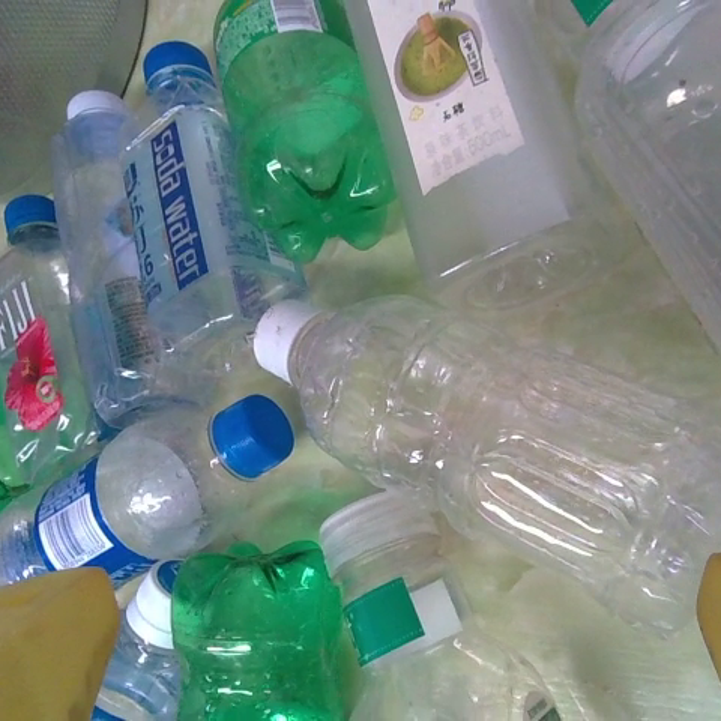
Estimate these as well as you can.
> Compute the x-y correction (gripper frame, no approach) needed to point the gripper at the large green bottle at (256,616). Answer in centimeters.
To line the gripper up with the large green bottle at (256,616) in its own frame, it should move 5 cm to the left and 9 cm down.
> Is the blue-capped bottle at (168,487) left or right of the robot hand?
Hmm, left.
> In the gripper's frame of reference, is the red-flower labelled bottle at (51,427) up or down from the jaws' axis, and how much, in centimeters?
Move the gripper 7 cm down.
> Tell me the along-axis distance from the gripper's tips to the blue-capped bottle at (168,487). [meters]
Looks like 0.12 m.
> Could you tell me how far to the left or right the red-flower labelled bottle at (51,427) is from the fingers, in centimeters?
It comes to 16 cm to the left.
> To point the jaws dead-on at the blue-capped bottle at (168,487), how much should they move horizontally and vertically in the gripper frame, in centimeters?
It's 9 cm to the left and 7 cm down in the gripper's frame.
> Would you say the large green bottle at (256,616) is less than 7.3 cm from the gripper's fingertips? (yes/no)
No.
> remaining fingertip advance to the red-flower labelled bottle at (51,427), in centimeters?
Approx. 16 cm.
